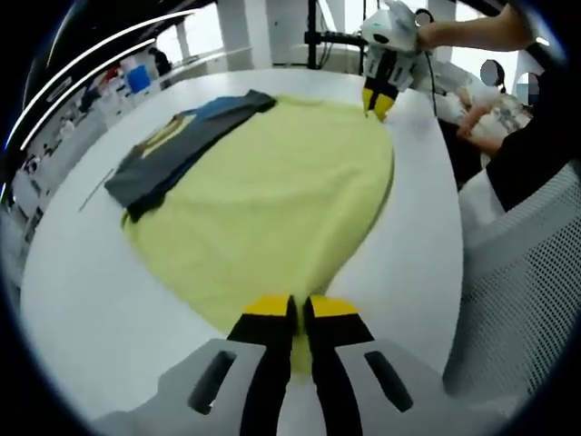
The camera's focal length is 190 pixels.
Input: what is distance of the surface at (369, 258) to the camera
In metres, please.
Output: 0.138 metres.
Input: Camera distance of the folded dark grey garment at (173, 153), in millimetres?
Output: 232 millimetres or so.
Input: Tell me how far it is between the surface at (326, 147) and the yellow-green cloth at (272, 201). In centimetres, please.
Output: They're about 10.1 centimetres apart.
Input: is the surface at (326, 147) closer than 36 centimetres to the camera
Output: yes
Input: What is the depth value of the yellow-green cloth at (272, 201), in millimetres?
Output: About 173 millimetres from the camera.
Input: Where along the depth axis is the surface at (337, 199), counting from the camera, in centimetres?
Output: Roughly 17.1 centimetres from the viewpoint.
